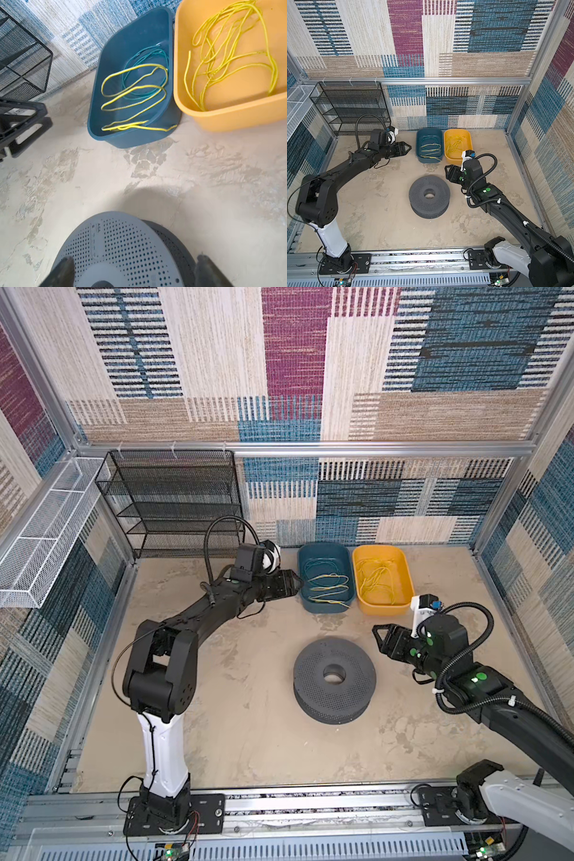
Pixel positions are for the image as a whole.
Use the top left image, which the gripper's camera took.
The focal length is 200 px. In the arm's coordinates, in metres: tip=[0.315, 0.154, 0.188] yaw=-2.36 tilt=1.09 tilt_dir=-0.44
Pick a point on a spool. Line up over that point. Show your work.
Spool: at (134, 257)
Going straight down, the gripper lands at: (217, 273)
Offset right in the image ≈ -0.067 m
Offset up in the image ≈ 0.014 m
Image right, in the arm's axes = (cos(yaw), sin(yaw)) = (cos(-2.36), sin(-2.36)) = (-0.710, -0.704)
Image up, in the arm's axes = (-sin(yaw), cos(yaw)) = (0.704, -0.710)
Move = offset right × image right + offset up × image up = -0.067 × (-0.710, -0.704) + 0.014 × (0.704, -0.710) = (0.057, 0.037) m
Target = tip + move = (0.315, 0.154) + (0.057, 0.037) = (0.372, 0.191) m
Distance to move = √(0.057² + 0.037²) = 0.068 m
Lined up before the move (within 0.02 m)? 0.068 ≥ 0.02, so no
